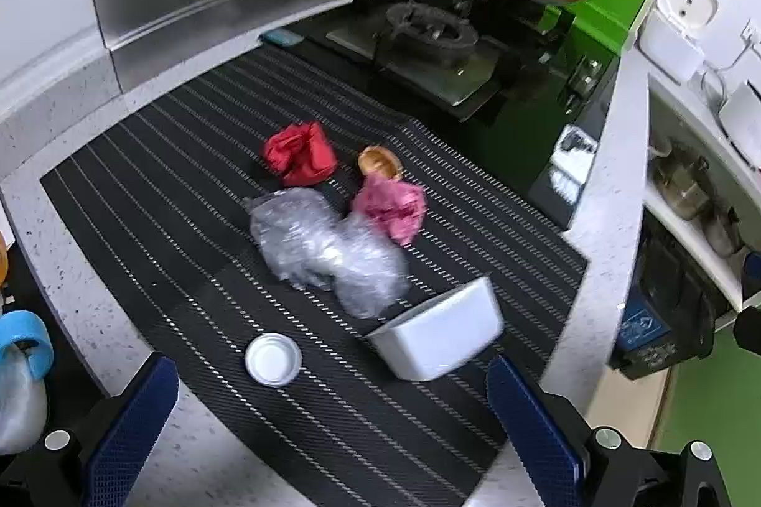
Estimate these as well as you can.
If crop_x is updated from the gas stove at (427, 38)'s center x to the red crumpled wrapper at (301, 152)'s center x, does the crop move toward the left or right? left
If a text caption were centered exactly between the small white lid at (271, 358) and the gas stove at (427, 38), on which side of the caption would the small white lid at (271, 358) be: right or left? left
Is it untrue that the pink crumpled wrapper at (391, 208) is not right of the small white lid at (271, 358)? yes
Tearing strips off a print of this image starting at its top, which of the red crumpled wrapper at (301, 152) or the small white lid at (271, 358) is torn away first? the red crumpled wrapper
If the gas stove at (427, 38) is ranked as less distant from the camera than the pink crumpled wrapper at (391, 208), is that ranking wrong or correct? wrong
